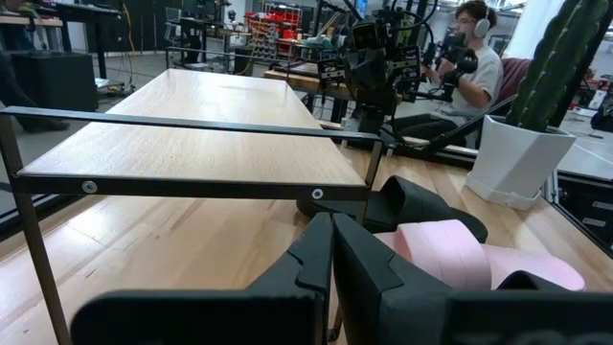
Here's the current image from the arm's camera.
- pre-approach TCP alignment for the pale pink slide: right 15 cm, then down 13 cm
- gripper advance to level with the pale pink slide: 15 cm
